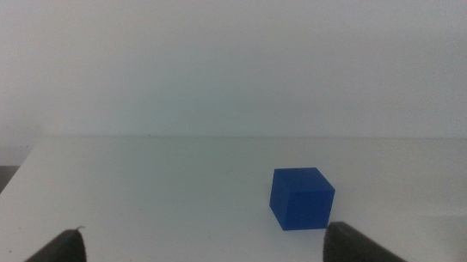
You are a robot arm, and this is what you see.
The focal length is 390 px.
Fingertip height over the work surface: 187 millimeters
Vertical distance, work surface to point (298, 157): 0 millimeters
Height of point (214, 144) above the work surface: 0 millimeters
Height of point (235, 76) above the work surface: 104 millimeters
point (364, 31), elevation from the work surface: 175 millimeters
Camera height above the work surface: 269 millimeters
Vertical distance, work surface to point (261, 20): 187 millimeters
